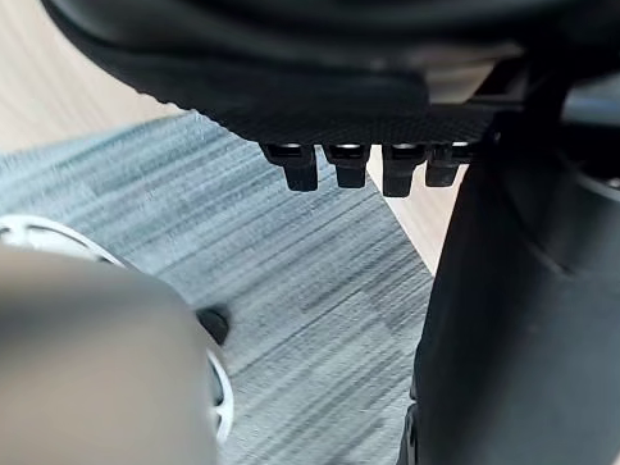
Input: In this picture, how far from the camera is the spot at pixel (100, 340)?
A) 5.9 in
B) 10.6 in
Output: A
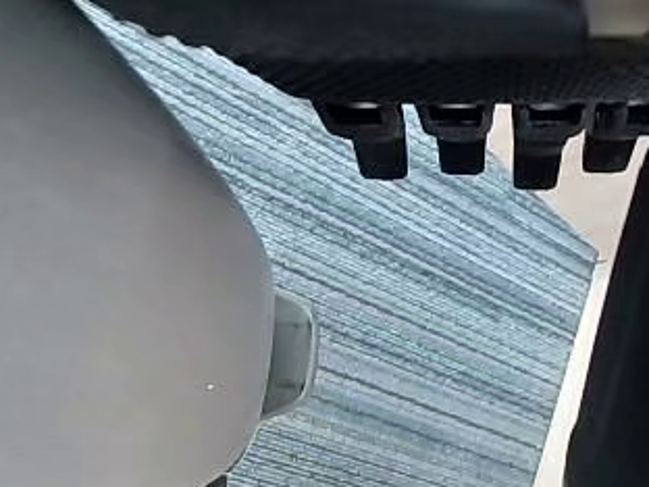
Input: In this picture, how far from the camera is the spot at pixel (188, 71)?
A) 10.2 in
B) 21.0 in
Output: B
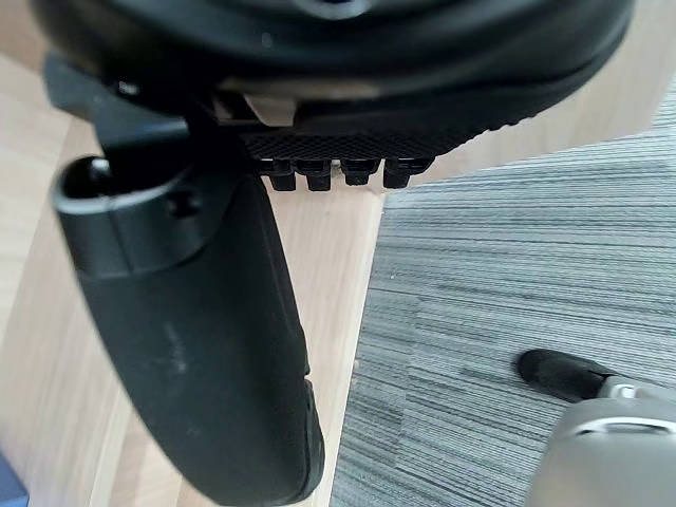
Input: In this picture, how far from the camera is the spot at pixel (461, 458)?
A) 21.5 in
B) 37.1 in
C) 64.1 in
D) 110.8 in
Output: A
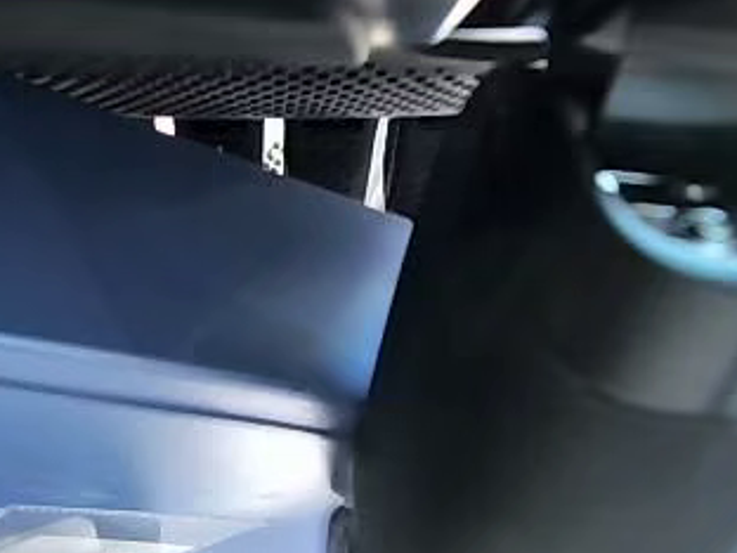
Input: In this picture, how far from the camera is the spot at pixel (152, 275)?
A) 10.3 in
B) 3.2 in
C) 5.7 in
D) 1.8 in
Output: B
